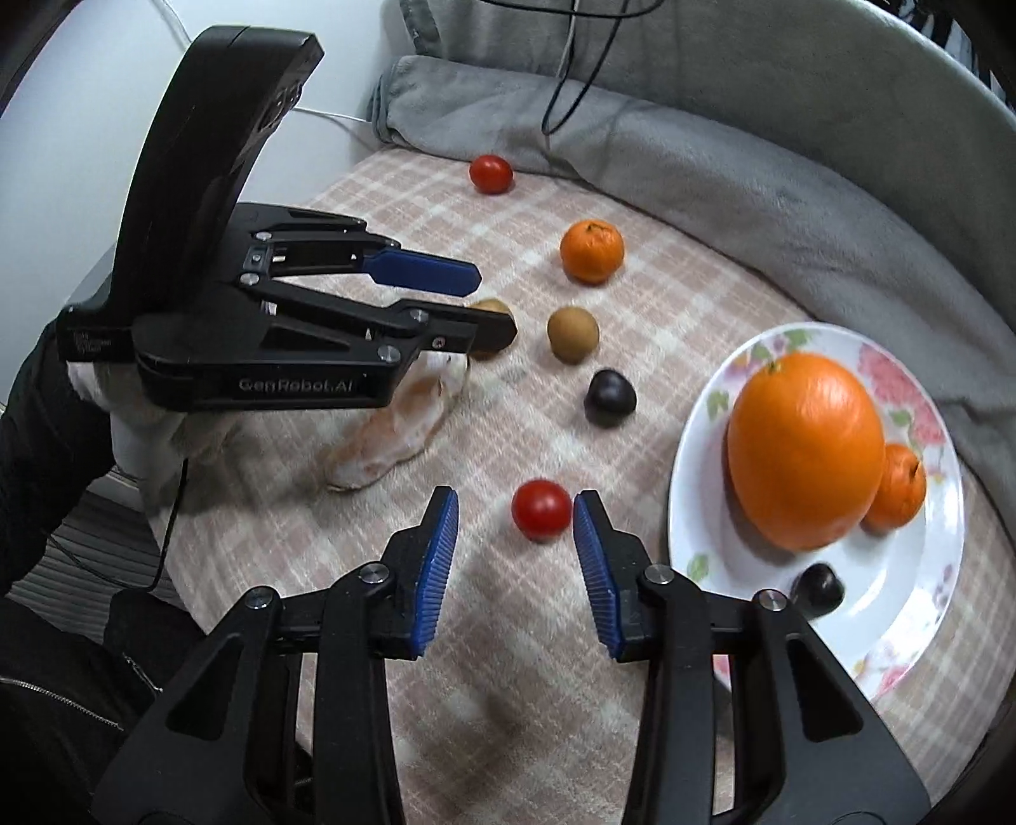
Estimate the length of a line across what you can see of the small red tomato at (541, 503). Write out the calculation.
Real size ≈ 2.5 cm
Endpoints: (541, 479), (541, 541)
Apparent size = 541 - 479 = 62 px
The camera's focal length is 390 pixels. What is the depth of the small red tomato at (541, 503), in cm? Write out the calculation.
Depth = focal length * real size / apparent size = 390 * 2.5 / 62 = 15.7 cm
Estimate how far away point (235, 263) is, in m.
0.104
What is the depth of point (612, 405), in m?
0.166
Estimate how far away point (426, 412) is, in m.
0.176
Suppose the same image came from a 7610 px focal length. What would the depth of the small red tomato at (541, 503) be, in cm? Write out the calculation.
Depth = focal length * real size / apparent size = 7610 * 2.5 / 62 = 306.9 cm
